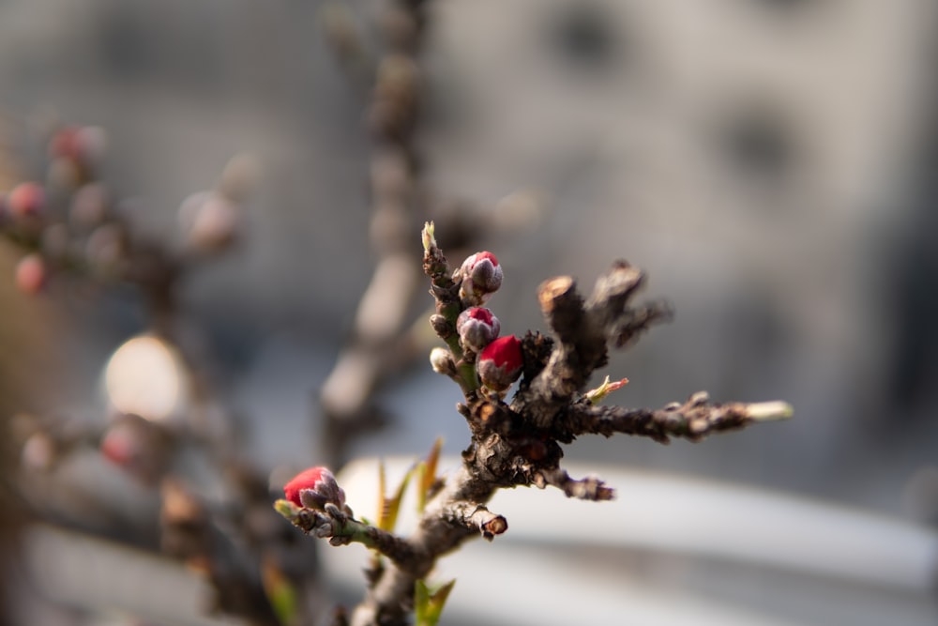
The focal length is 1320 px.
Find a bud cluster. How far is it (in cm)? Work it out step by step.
Pixel: (476, 328)
Endpoints: (430, 224), (490, 389)
Size in pixels = √((490 - 430)² + (389 - 224)²) = 176 px
True size ≈ 2.1 cm
Distance from the camera = focal length × true size / size in pixels = 1320 × 2.1 / 176 = 15.8 cm
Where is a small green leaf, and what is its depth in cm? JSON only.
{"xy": [391, 502], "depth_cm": 19.1}
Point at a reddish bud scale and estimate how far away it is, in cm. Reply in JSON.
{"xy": [314, 489], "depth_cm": 16.6}
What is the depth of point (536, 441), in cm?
15.2
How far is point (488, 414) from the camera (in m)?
0.15
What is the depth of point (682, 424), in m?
0.14
